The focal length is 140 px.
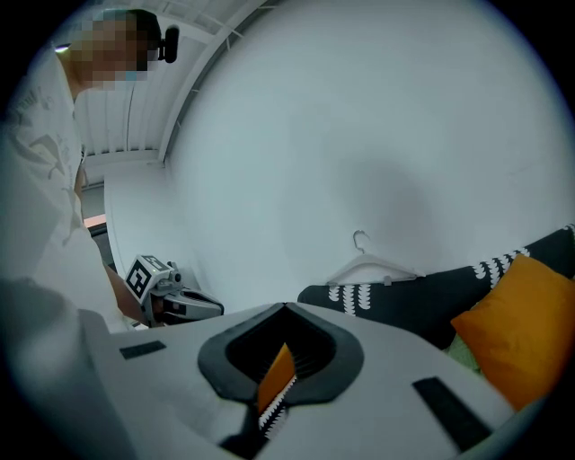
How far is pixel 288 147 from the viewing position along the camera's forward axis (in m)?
0.52

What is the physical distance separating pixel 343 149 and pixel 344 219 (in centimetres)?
25.1

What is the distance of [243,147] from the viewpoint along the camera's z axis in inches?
25.24

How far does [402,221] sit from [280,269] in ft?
1.92

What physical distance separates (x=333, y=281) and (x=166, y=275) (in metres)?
0.57

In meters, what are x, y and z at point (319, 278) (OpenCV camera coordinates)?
(0.141, 0.215, 0.591)

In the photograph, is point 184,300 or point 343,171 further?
point 343,171

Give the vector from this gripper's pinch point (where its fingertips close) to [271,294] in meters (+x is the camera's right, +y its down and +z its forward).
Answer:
(-0.097, 0.335, 0.689)

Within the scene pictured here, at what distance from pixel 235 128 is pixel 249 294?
1100 millimetres

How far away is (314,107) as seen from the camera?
1.334ft

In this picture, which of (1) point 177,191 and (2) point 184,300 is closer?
(2) point 184,300

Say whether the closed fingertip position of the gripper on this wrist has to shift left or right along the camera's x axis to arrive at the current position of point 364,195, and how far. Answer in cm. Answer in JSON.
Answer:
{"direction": "right", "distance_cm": 26.5}

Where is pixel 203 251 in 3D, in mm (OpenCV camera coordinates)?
(-816, 185, 1172)

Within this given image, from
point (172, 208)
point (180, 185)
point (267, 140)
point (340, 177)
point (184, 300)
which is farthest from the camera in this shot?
point (172, 208)

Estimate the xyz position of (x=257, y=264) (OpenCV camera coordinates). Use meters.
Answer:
(-0.189, 0.199, 0.799)

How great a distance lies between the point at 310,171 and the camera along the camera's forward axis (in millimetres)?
498

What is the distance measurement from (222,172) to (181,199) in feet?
3.01

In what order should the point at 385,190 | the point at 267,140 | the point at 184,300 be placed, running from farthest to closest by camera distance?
1. the point at 267,140
2. the point at 385,190
3. the point at 184,300

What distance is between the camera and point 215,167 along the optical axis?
0.81 m

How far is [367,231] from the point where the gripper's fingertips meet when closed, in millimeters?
445

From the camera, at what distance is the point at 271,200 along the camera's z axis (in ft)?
2.07

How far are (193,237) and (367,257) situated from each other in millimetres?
1498

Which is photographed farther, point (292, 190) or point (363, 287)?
point (292, 190)

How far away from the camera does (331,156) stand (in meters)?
0.44

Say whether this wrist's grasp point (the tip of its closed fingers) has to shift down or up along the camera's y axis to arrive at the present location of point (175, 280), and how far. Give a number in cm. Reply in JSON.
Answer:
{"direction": "down", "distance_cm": 4.3}

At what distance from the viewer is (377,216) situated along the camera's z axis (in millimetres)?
411

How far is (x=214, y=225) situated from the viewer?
958 mm
